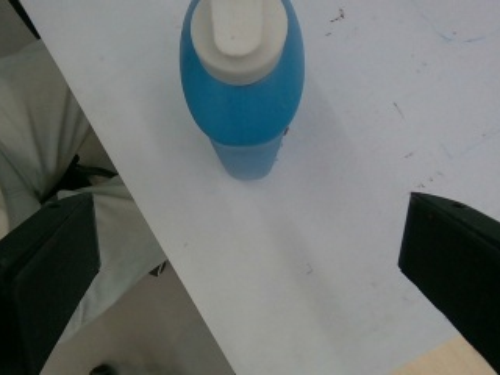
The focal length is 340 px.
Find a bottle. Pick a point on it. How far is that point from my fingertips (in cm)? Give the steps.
Where the fingertips would meet: pixel (243, 207), depth ~ 11.2 cm
Bottle: pixel (241, 36), depth ~ 10.7 cm
Forward = object depth - fingertip depth = 10.7 - 11.2 = -0.5 cm
Right of the fingertips ~ -0.1 cm
Down from the fingertips ~ -5.4 cm
Distance = sqrt(forward**2 + right**2 + down**2) = sqrt((-0.5)**2 + (-0.1)**2 + (-5.4)**2) = 5.4 cm
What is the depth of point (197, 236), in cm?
29.9
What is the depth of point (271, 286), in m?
0.29
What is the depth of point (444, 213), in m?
0.08
